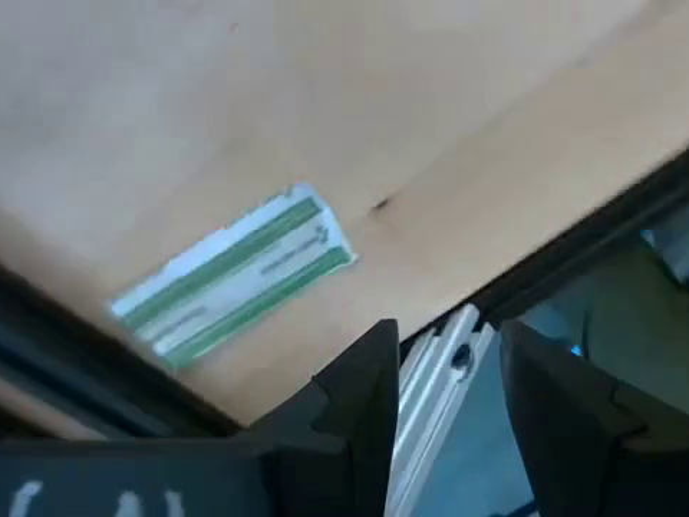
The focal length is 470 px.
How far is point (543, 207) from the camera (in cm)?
17.0
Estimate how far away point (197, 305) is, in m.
0.173
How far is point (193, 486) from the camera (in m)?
0.035
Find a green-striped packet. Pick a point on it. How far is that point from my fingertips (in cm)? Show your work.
Where the fingertips would meet: pixel (456, 343), depth ≈ 11.0 cm
Green-striped packet: pixel (261, 257), depth ≈ 16.7 cm
Forward = object depth − fingertip depth = 16.7 − 11.0 = 5.7 cm
Right of the fingertips ≈ -6.4 cm
Down from the fingertips ≈ -2.1 cm
Straight-line distance = √(forward² + right² + down²) = √(5.7² + (-6.4)² + (-2.1)²) = 8.8 cm
